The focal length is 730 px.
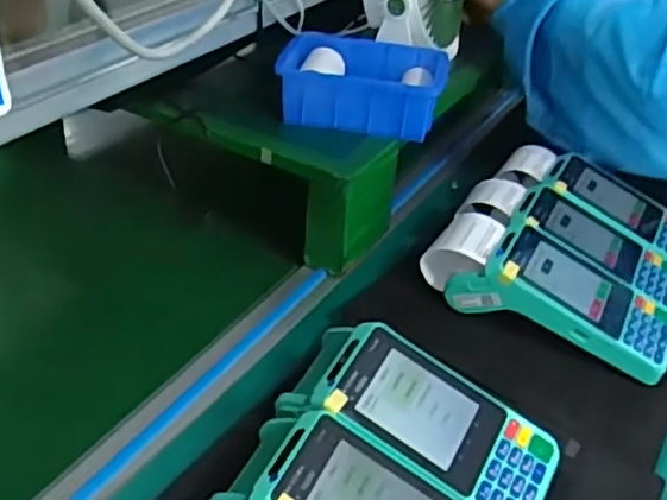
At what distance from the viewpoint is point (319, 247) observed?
660 millimetres

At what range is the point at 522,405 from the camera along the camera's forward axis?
0.54m

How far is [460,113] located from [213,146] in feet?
1.43

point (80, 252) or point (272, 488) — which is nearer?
point (272, 488)

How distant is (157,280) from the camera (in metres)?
0.96

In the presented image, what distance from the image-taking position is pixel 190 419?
1.679ft

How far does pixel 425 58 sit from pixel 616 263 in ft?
0.83

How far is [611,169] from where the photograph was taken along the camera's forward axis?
2.401ft

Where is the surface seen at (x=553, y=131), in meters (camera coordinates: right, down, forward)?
(0.225, -0.122, 0.755)

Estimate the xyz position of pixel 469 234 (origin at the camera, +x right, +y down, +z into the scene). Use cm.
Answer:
(11.2, -1.3, 61.0)

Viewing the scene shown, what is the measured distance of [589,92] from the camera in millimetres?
702

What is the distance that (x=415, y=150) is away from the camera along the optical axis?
2.848 feet

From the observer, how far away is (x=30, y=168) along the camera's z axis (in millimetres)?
879

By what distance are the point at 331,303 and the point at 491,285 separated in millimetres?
134

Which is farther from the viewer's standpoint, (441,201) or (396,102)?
(441,201)

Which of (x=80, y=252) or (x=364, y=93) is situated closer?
(x=364, y=93)

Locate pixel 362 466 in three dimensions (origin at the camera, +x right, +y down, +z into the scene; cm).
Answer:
(1.6, 12.4, 41.7)

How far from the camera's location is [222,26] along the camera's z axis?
604mm

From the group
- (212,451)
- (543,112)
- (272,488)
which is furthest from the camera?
(543,112)

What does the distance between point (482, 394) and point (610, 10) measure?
1.233 feet

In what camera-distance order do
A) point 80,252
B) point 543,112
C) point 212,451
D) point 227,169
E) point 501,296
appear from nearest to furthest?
point 212,451
point 501,296
point 227,169
point 543,112
point 80,252

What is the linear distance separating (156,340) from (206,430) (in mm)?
485

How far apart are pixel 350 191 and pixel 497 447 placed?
0.810 feet
